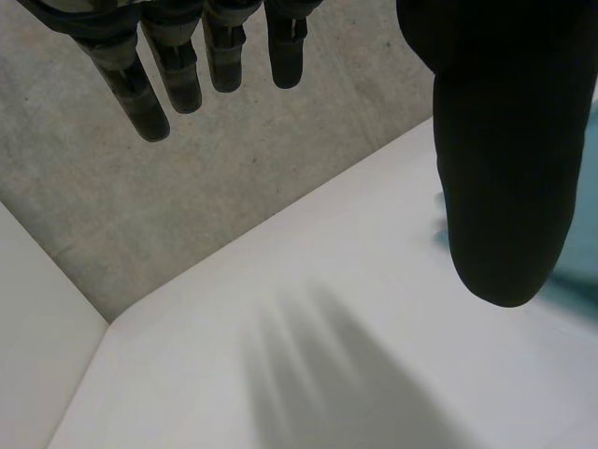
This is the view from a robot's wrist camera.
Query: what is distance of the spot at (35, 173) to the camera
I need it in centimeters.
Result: 55
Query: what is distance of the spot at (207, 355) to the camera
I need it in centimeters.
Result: 34
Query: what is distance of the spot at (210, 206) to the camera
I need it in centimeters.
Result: 63
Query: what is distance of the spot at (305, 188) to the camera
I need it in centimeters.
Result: 66
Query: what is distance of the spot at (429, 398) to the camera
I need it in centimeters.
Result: 19
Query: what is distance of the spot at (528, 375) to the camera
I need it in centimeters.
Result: 17
